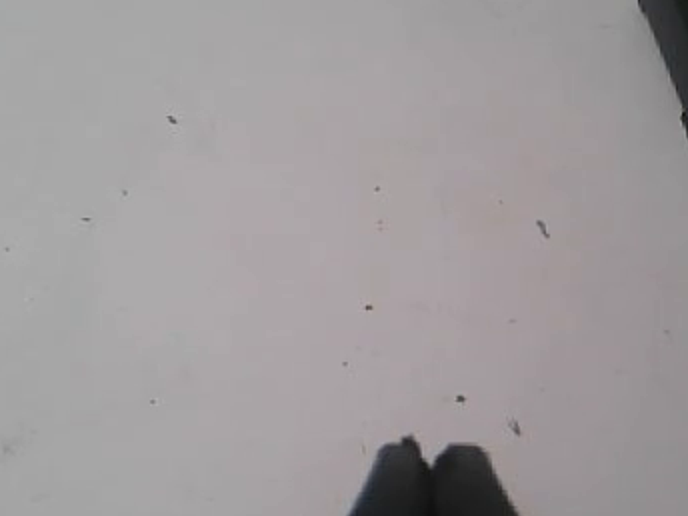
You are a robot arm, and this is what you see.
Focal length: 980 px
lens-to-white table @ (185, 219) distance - 13.1 inches
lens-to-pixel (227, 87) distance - 14.9 inches
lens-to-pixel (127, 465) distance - 10.5 inches
